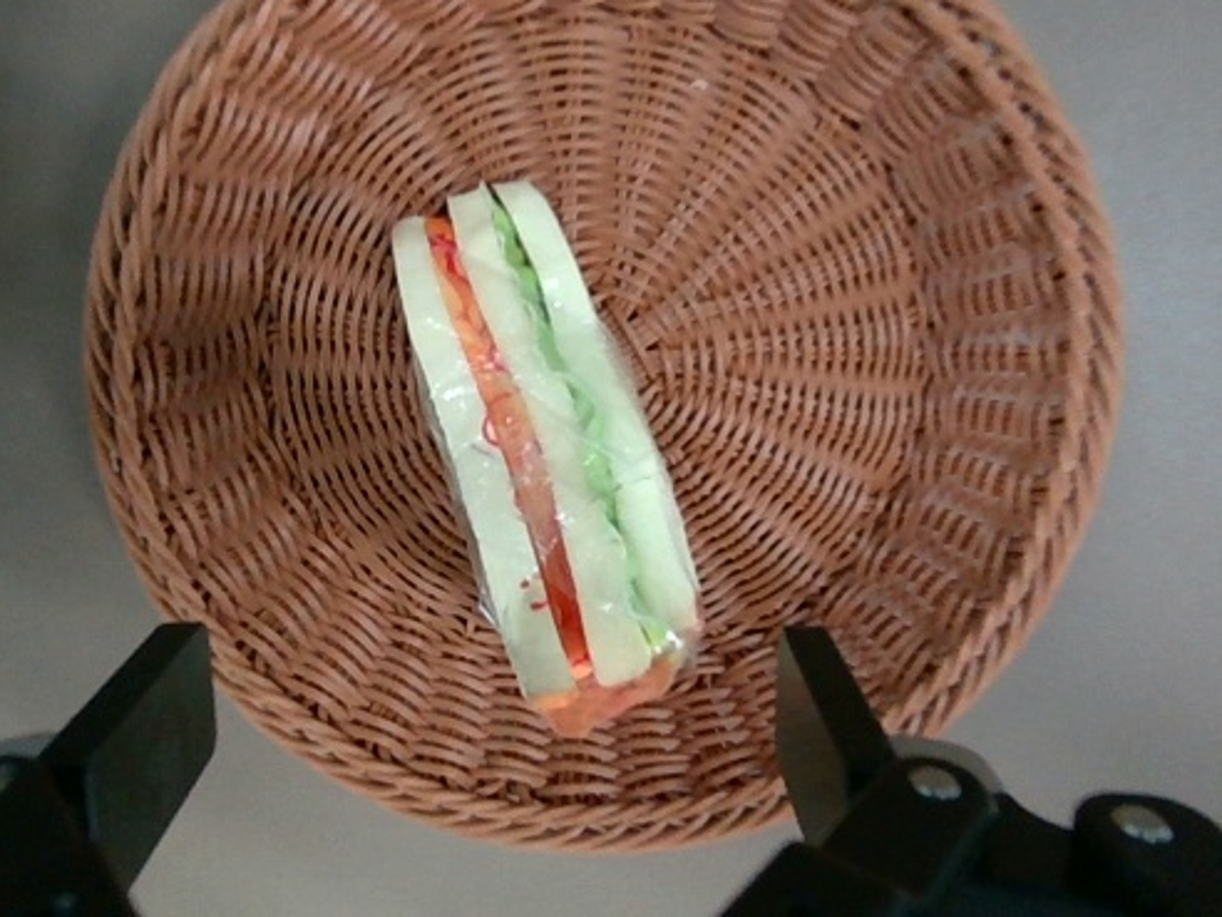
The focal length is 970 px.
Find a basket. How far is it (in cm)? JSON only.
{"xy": [805, 160], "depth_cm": 29.8}
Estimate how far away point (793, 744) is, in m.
0.14
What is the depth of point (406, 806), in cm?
29.4
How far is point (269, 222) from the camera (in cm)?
30.6
